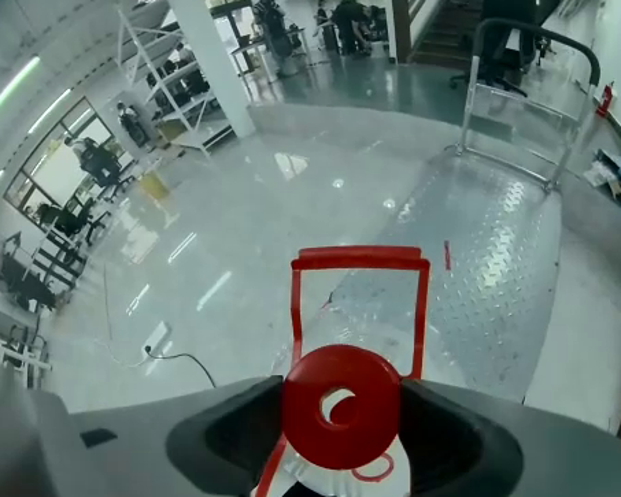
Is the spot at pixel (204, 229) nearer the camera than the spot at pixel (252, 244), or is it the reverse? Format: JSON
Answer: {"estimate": "spot at pixel (252, 244)"}
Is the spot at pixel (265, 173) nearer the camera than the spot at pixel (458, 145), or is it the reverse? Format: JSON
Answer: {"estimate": "spot at pixel (458, 145)"}
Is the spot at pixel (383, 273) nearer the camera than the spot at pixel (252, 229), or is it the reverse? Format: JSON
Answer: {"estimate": "spot at pixel (383, 273)"}
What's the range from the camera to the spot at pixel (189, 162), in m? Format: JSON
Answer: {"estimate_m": 2.51}
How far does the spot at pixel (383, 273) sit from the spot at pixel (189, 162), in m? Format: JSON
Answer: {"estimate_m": 2.85}
